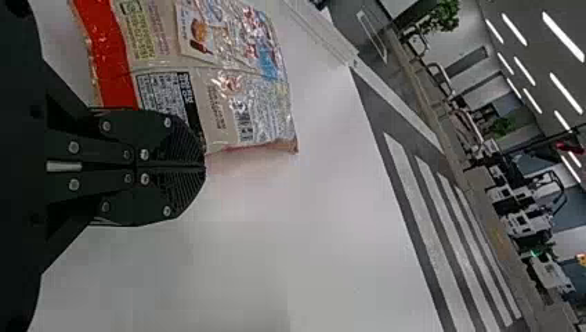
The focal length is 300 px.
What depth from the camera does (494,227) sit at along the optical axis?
6.246 meters

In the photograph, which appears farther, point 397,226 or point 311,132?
point 397,226

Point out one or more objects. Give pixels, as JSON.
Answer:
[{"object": "bag", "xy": [227, 104]}]

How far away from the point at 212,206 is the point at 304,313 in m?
0.127

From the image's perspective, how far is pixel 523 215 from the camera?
7.477 meters

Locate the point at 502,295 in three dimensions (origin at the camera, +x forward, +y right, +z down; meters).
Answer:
(4.405, 3.031, 1.935)

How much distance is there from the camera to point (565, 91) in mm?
6875

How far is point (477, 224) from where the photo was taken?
17.886 feet

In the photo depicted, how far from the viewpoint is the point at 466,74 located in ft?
35.408

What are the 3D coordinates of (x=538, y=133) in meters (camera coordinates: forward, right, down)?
(11.528, 9.324, -1.212)

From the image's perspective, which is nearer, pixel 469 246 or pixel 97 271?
pixel 97 271

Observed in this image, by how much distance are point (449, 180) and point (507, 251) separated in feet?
7.532

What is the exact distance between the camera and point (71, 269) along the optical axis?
0.157 metres

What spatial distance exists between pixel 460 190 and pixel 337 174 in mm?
6119

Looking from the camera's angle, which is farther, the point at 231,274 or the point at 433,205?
the point at 433,205

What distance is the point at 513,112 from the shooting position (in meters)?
11.891

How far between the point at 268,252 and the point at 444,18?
30.540ft

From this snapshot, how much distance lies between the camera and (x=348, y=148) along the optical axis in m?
0.512
